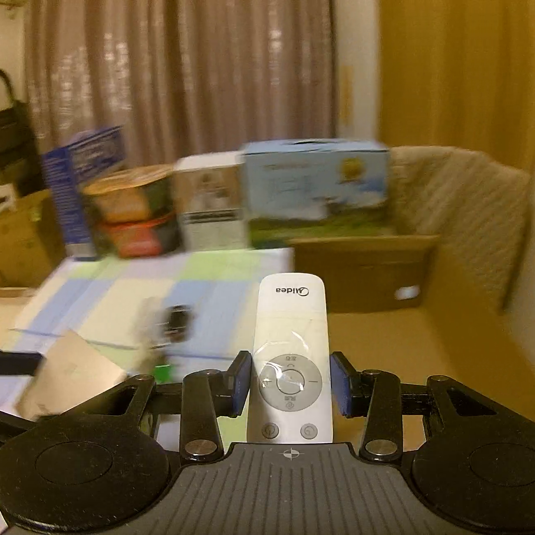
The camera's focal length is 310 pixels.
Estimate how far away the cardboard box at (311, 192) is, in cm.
59.4
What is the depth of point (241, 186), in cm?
55.4
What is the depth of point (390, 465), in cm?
5.3
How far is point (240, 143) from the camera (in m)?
1.399
